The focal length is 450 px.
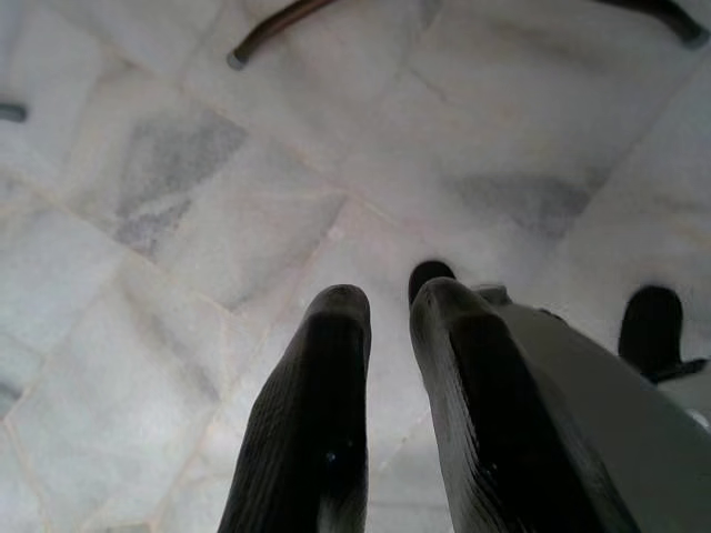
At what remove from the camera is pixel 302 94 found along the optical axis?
25.57 inches

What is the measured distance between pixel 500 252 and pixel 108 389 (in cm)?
63.4

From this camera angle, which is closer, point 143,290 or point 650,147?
point 650,147

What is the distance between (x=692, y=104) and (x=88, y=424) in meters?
0.992

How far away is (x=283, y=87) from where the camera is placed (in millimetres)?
652

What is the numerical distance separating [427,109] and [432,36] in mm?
101

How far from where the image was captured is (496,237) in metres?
0.625

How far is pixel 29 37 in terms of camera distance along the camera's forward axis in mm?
723

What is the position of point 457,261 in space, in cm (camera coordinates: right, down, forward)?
(13.7, -0.4, 63.2)

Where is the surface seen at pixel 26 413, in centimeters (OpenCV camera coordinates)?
(-54.2, 24.3, 72.6)

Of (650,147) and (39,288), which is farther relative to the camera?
(39,288)

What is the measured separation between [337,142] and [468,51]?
0.219 meters

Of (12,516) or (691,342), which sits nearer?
(691,342)

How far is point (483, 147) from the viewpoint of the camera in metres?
0.622

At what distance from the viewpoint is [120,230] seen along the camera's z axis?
0.695m

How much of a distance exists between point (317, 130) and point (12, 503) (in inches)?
30.58

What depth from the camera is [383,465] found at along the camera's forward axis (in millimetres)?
646

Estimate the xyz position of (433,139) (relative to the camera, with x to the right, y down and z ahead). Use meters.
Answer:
(0.104, -0.175, 0.630)

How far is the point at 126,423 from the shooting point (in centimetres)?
70.1

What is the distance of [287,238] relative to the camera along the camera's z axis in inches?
26.00

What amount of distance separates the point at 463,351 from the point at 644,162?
2.164 ft
